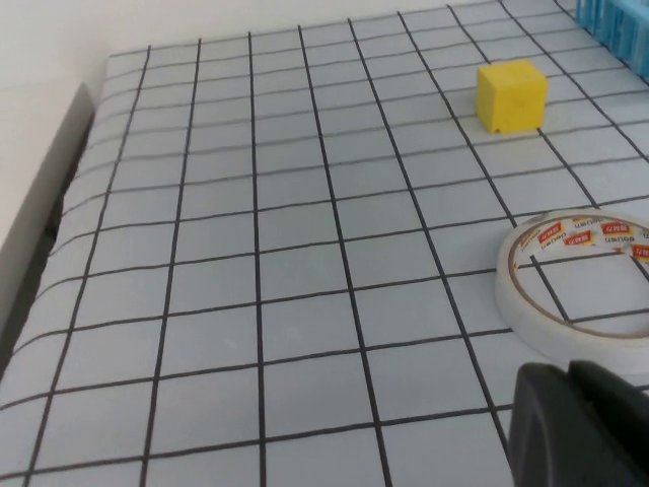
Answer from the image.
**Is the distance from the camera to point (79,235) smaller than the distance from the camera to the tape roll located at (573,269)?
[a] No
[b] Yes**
a

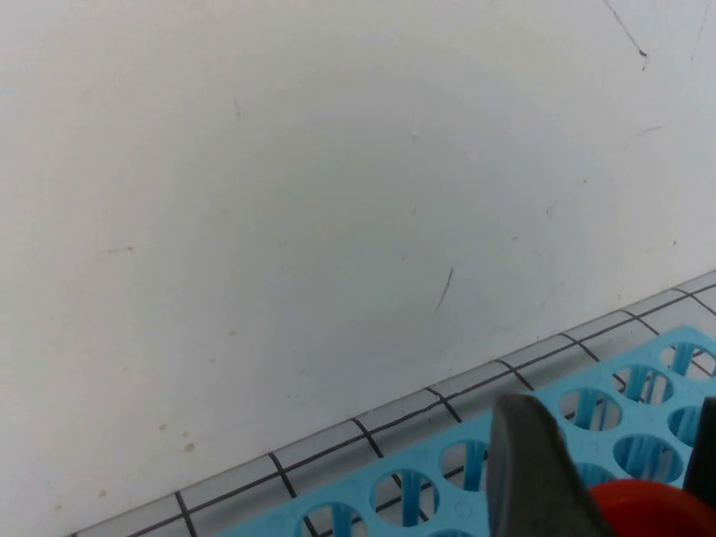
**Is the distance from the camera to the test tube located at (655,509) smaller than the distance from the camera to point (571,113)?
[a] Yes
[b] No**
a

